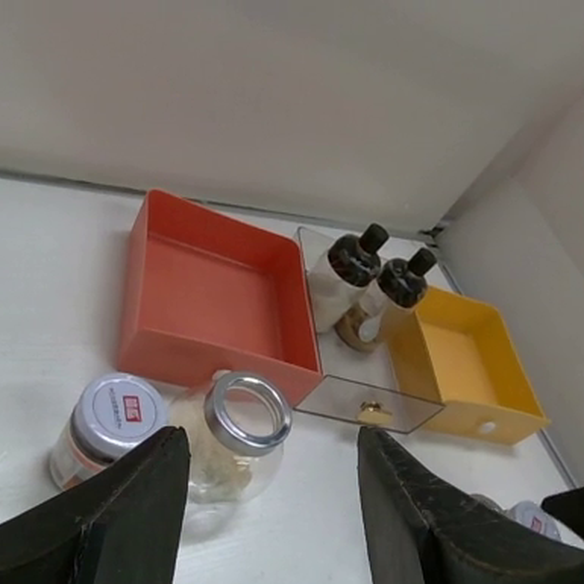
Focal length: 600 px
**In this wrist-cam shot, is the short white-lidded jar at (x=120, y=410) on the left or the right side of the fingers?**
From what I can see, left.

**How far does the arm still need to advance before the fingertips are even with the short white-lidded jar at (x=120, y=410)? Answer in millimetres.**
Approx. 152 mm.

